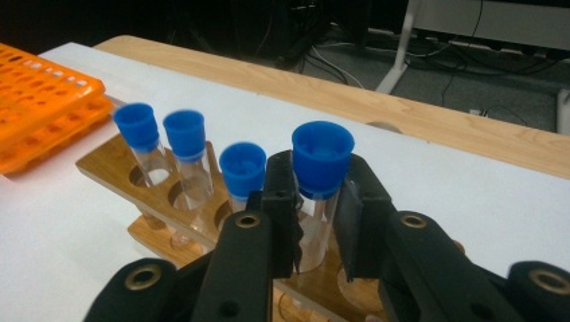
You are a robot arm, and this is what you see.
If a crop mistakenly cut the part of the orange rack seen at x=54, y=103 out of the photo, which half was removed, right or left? left
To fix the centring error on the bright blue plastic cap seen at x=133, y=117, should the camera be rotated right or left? left
